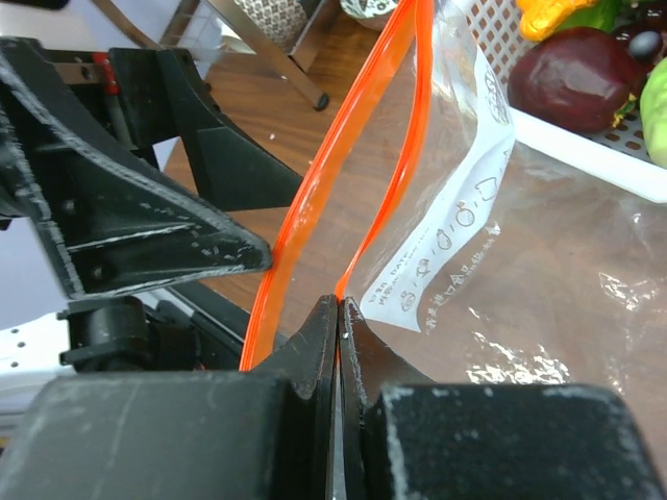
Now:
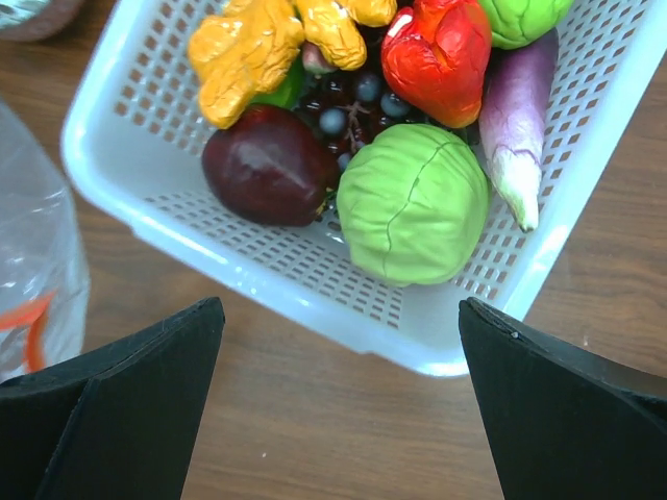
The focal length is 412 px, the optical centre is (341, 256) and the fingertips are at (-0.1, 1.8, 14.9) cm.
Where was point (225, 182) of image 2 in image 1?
[529, 87]
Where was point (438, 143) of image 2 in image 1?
out of view
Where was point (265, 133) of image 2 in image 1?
[576, 42]
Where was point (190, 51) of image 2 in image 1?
out of view
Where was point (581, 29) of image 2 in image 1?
out of view
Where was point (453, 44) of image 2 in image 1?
out of view
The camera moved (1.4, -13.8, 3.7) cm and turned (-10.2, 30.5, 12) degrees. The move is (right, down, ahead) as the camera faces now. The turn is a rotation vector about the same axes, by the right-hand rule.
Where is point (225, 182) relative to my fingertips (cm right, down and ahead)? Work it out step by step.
In image 1: (529, 87)
Lens distortion: small
Corrected for the turn = (529, 87) rotated by (10.2, -30.5, -12) degrees = (258, -5)
Parallax in y = -5 − 182 = -187 px
Pixels from centre = -5 − 256 = -261 px
Depth = (focal length × move down − pixels from centre × move ahead) ÷ parallax = (412 × (-13.8) − (-261) × 3.7) ÷ (-187) = (-5685.6 − (-965.7)) ÷ (-187) = -4719.9 ÷ (-187) = 25.2 cm
Right of the camera = (x − centre x) × depth ÷ focal length = (225 − 341) × 25.2 ÷ 412 = -7.1 cm
Down from the camera = (y − centre y) × depth ÷ focal length = (182 − 256) × 25.2 ÷ 412 = -4.5 cm
From the fingertips = (right, down, depth) − fingertips = (-7.1, -4.5, 25.2) − (-0.1, 1.8, 14.9) = (-7.0, -6.3, 10.3) cm
Between the fingers? no
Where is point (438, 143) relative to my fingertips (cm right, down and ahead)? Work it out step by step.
In image 1: out of view, so can't triangulate
Depth ≈ 22.0 cm
Right of the camera = (x − centre x) × depth ÷ focal length = (438 − 341) × 22.0 ÷ 412 = 5.2 cm
Down from the camera = (y − centre y) × depth ÷ focal length = (143 − 256) × 22.0 ÷ 412 = -6.0 cm
From the fingertips = (right, down, depth) − fingertips = (5.2, -6.0, 22.0) − (-0.1, 1.8, 14.9) = (5.3, -7.8, 7.1) cm
Between the fingers? no
